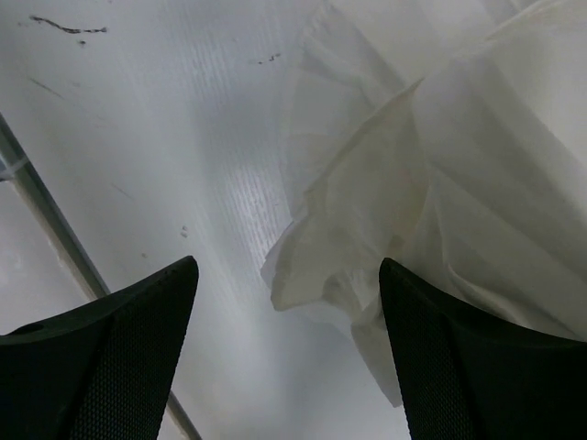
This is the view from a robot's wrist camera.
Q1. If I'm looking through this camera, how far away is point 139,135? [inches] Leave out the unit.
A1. 7.8

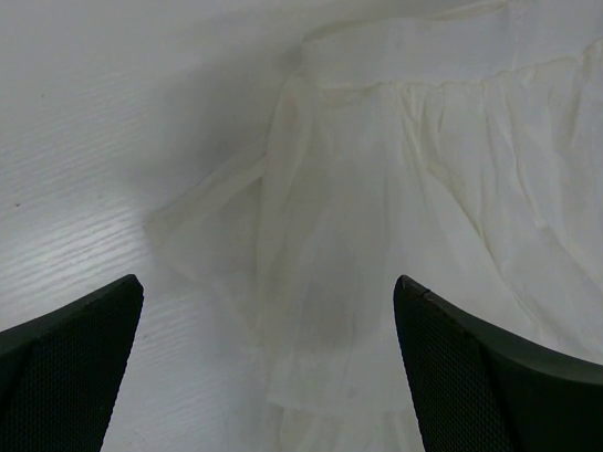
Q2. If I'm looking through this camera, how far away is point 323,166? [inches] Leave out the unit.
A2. 10.6

